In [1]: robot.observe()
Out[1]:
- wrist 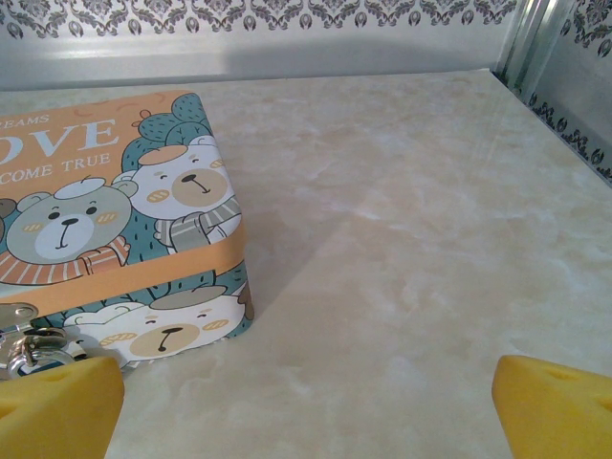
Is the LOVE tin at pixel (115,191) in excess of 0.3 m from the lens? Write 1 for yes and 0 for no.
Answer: 0
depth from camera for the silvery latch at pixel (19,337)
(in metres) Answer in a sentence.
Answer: In this image, the depth of the silvery latch at pixel (19,337) is roughly 0.134 m.
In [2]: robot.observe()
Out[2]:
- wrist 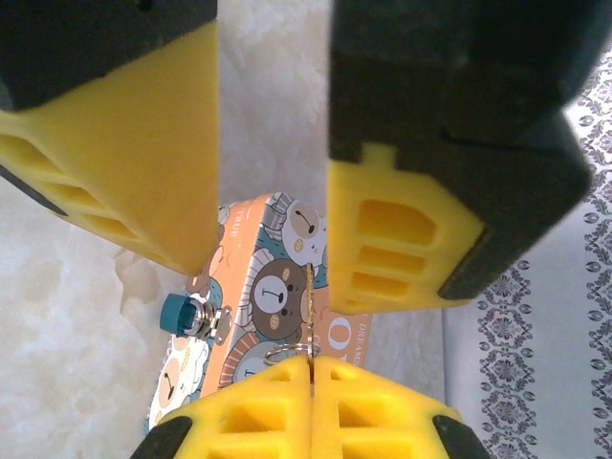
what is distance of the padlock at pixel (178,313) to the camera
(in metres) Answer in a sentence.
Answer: The padlock at pixel (178,313) lies at roughly 0.238 m from the camera.
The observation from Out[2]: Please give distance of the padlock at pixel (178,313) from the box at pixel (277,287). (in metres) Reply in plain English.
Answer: Straight-line distance, the padlock at pixel (178,313) to the box at pixel (277,287): 0.067 m.
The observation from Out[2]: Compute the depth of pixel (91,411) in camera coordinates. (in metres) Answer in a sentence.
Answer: Judging by eye, pixel (91,411) is 0.221 m from the camera.
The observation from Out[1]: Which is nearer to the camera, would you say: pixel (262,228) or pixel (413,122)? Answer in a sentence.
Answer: Comparing how far pixel (262,228) and pixel (413,122) are from the camera, the nearer is pixel (262,228).
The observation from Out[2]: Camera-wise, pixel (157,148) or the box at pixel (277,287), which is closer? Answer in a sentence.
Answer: When pixel (157,148) and the box at pixel (277,287) are compared by distance to the camera, the closer is pixel (157,148).
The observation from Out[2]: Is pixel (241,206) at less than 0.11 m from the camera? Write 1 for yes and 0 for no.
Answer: 0
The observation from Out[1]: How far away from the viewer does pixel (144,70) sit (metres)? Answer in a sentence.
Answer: The camera is separated from pixel (144,70) by 0.416 m.
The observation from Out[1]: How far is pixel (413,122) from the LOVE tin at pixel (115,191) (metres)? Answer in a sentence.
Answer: In the real scene, pixel (413,122) and the LOVE tin at pixel (115,191) are separated by 0.264 m, point to point.
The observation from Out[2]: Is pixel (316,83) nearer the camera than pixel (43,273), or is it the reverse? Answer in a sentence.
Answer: Out of pixel (316,83) and pixel (43,273), closest to the camera is pixel (43,273).
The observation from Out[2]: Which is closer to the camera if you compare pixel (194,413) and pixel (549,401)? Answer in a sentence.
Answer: Checking pixel (194,413) against pixel (549,401), the one with less depth is pixel (194,413).
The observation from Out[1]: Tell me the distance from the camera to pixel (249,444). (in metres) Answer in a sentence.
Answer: From the lens, pixel (249,444) is about 0.154 m away.
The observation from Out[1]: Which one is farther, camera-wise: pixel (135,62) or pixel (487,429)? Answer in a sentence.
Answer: Of pixel (135,62) and pixel (487,429), the more distant from the viewpoint is pixel (135,62).
